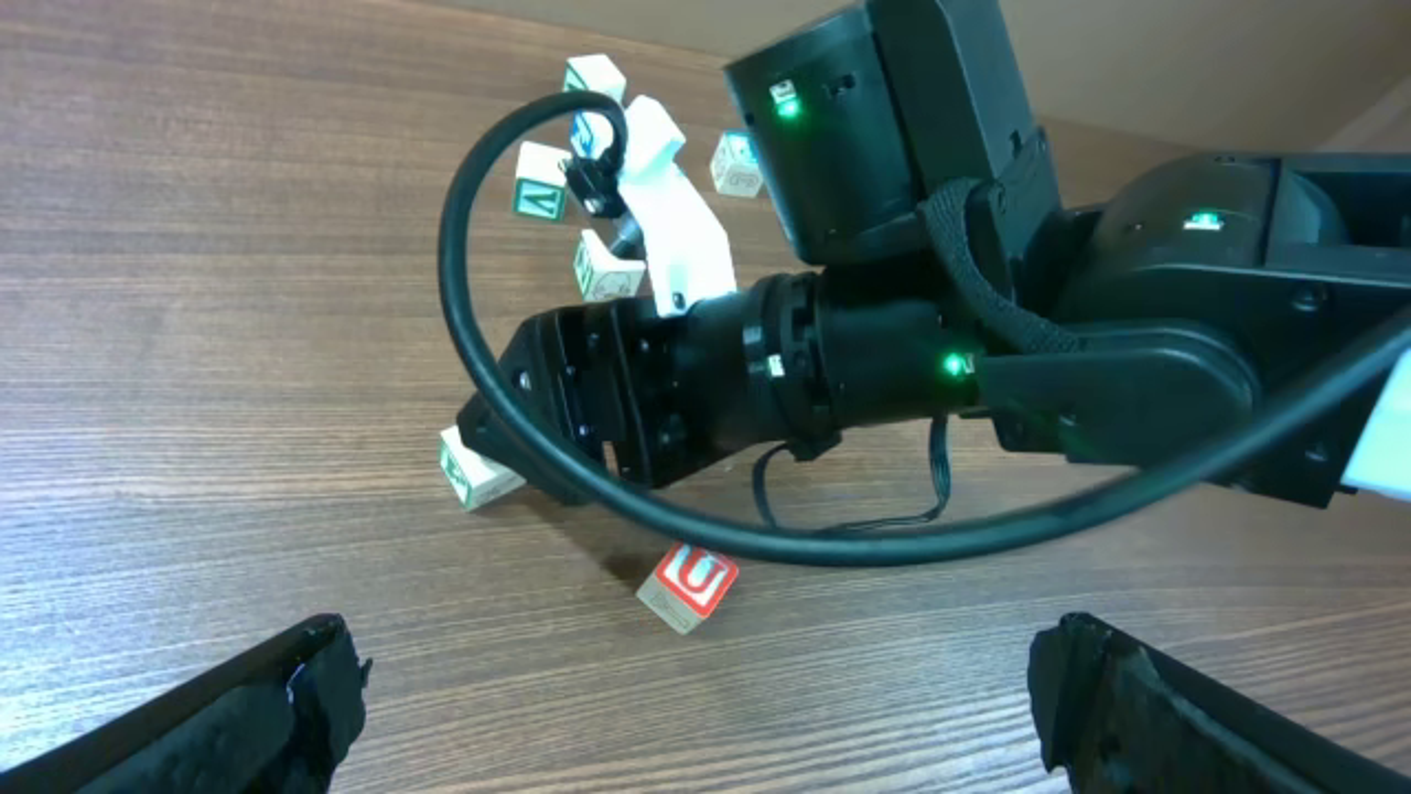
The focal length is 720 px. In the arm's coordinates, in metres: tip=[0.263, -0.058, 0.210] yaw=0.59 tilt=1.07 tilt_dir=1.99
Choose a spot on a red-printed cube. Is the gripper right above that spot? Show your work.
Red-printed cube: at (691, 585)
Where the gripper would land: (523, 792)
Gap right in the image ≈ 0.056 m
Gap up in the image ≈ 0.079 m
Image right, in the arm's axes = (cos(yaw), sin(yaw)) = (cos(0.59), sin(0.59)) = (0.831, 0.556)
Image up, in the arm's axes = (-sin(yaw), cos(yaw)) = (-0.556, 0.831)
Move = gap right × image right + gap up × image up = 0.056 × (0.831, 0.556) + 0.079 × (-0.556, 0.831) = (0.003, 0.097) m
Goal = tip + move = (0.263, -0.058) + (0.003, 0.097) = (0.266, 0.039) m
Distance to move = √(0.003² + 0.097²) = 0.097 m
Lined up (within 0.02 m)? 0.097 ≥ 0.02, so no
